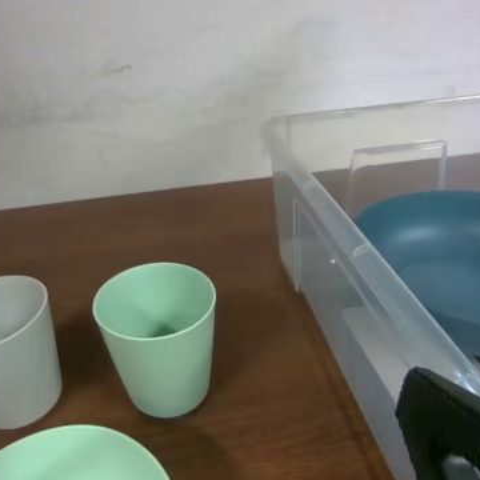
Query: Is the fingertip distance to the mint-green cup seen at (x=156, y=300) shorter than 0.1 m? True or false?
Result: false
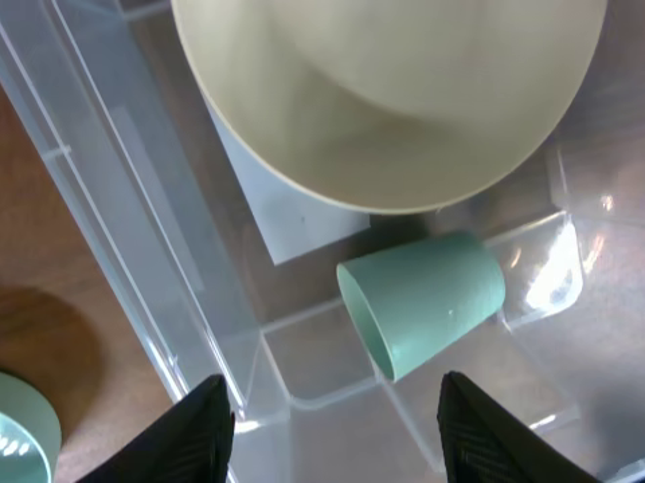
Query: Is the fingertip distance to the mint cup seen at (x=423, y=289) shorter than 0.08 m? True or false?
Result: false
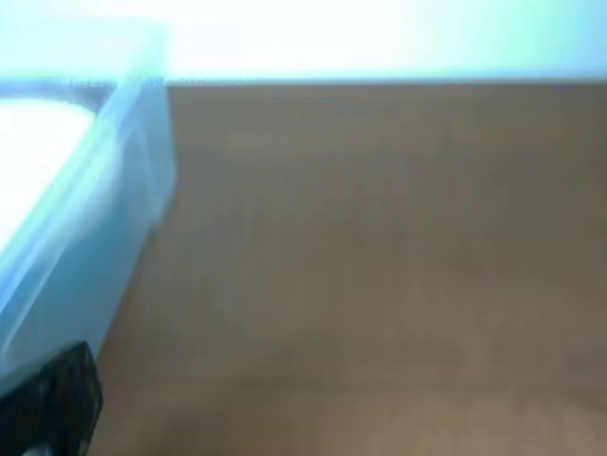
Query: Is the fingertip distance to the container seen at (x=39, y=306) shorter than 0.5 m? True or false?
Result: true
